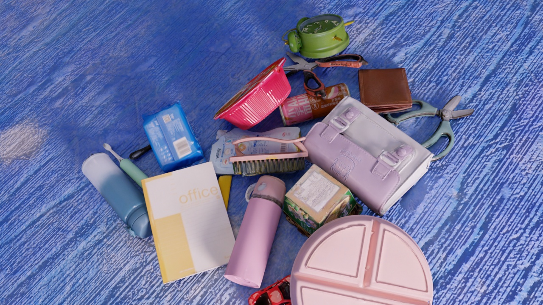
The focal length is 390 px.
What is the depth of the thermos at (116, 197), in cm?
80.0
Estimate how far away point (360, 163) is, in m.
0.679
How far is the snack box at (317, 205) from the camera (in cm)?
69.1
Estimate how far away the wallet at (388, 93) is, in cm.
81.0
